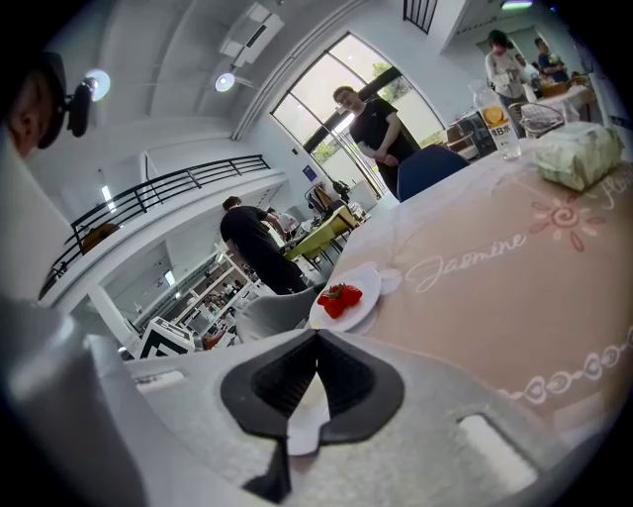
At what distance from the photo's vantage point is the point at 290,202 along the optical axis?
4776 millimetres

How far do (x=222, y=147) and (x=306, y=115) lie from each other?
103.44 inches

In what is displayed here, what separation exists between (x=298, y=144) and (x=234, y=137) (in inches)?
88.24

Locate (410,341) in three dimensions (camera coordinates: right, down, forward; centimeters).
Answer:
(9.6, 9.1, 12.7)

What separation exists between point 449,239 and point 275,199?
5.313m

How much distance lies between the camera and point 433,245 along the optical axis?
8.20 inches

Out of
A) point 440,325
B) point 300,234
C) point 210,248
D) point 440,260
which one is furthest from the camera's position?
point 210,248

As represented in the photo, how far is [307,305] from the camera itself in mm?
745

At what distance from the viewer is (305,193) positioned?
4.476 meters

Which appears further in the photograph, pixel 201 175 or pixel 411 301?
pixel 201 175

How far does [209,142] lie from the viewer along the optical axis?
3.174 meters

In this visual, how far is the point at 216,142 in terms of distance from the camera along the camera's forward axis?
3.345m

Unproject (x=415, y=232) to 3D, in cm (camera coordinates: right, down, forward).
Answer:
(19.9, -4.4, 27.1)

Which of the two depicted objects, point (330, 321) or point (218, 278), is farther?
point (218, 278)

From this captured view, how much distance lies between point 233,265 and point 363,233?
2.732m

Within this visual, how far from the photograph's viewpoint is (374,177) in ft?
12.324

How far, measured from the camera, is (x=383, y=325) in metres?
0.168

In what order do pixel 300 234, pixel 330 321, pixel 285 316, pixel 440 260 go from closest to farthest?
1. pixel 440 260
2. pixel 330 321
3. pixel 285 316
4. pixel 300 234

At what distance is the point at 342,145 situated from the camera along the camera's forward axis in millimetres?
3547

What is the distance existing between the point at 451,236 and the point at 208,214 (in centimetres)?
354.9

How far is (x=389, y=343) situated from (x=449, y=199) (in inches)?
12.81

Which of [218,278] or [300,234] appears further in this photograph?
[218,278]

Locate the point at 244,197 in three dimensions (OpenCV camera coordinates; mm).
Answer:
(-1814, -1392, 3352)
